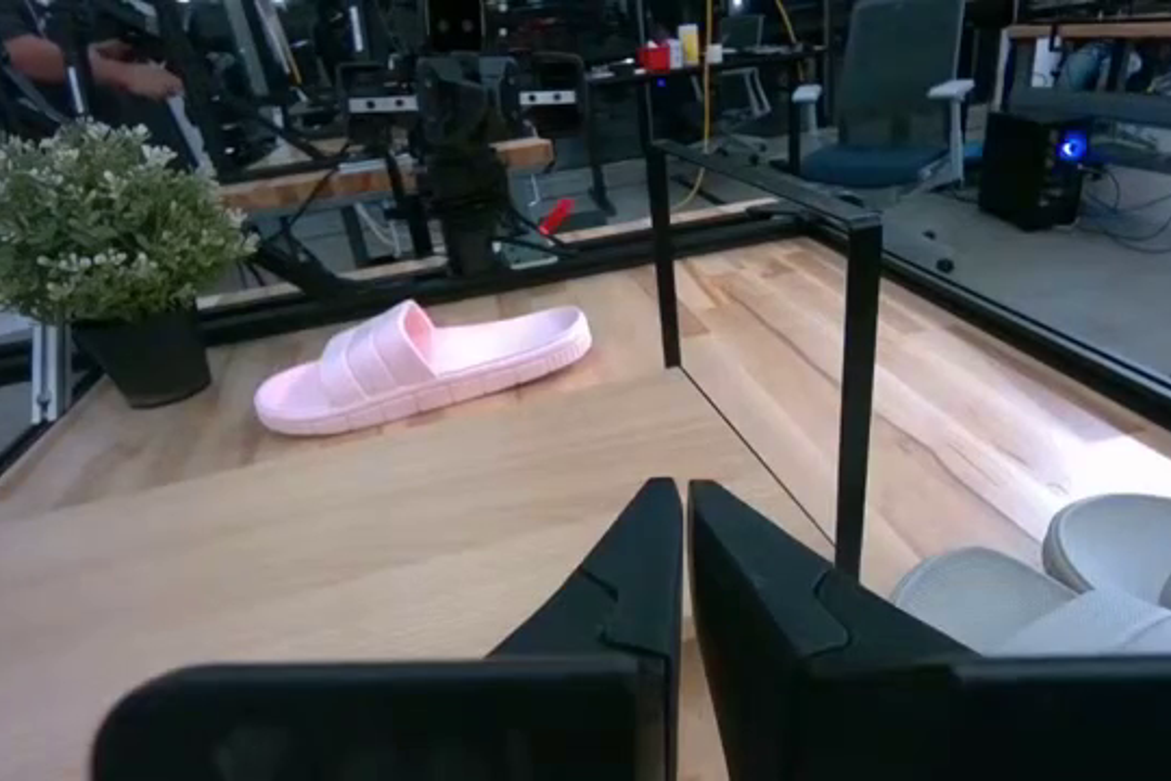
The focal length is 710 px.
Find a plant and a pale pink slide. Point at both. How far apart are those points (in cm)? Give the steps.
Plant: pixel (103, 237), depth ~ 48.0 cm
Pale pink slide: pixel (402, 367), depth ~ 49.8 cm
Offset across the image ~ 22.1 cm
Depth offset = 49.8 - 48.0 = 1.8 cm
Distance = sqrt(offset across the image**2 + depth offset**2) = sqrt(22.1**2 + 1.8**2) = 22.2 cm
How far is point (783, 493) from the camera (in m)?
0.313
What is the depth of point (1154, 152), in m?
3.054
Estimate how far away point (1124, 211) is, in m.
3.343
